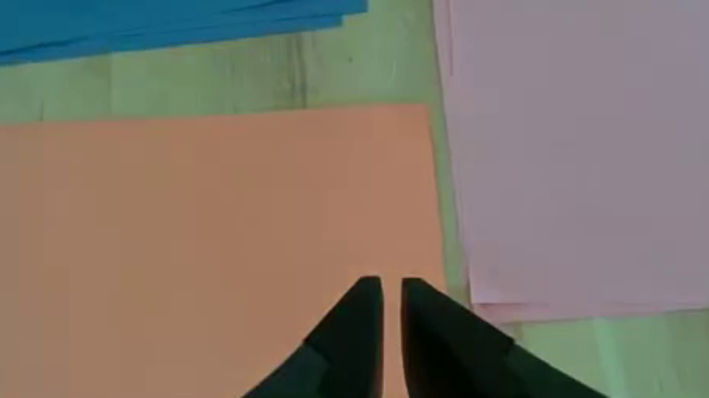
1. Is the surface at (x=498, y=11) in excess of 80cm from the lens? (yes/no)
No
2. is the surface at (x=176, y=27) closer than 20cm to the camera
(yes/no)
No
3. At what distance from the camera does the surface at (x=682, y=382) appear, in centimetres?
27.2cm
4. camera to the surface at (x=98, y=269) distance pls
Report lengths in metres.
0.287m
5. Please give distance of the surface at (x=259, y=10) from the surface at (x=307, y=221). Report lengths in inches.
5.9in
